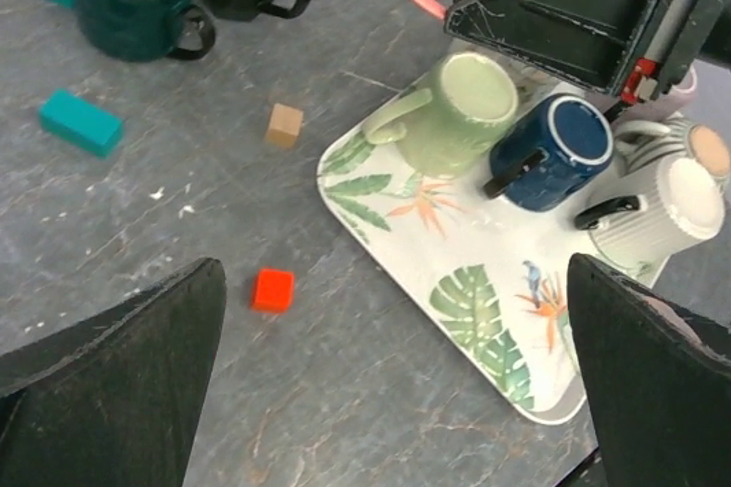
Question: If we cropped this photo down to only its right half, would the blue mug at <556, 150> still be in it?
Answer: Yes

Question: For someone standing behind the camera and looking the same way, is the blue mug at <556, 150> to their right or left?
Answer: Right

